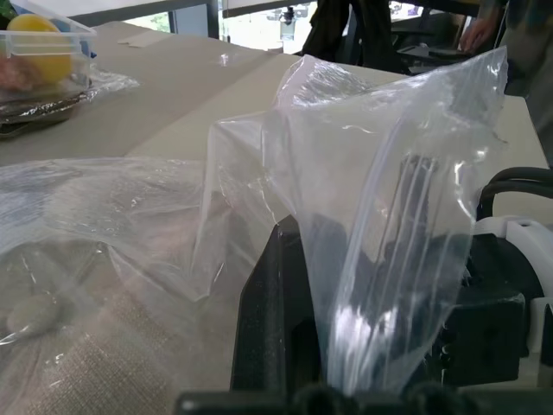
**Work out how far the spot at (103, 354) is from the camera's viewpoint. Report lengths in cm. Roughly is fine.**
about 13cm

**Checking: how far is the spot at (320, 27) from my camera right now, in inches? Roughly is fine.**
about 40in

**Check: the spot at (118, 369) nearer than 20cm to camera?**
yes

